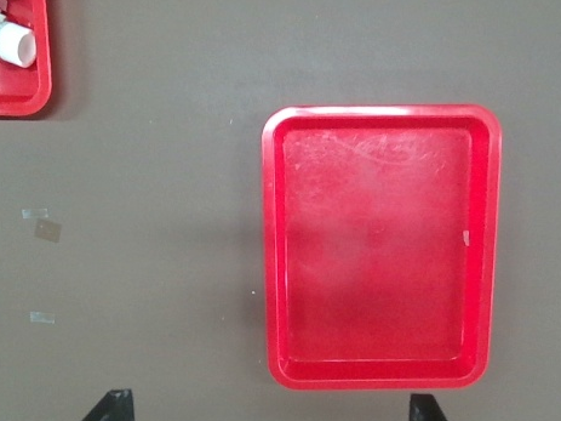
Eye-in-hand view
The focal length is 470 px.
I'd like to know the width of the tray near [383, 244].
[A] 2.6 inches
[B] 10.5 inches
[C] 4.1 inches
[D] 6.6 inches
[B] 10.5 inches
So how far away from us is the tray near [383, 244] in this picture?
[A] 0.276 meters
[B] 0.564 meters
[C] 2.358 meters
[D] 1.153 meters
[B] 0.564 meters
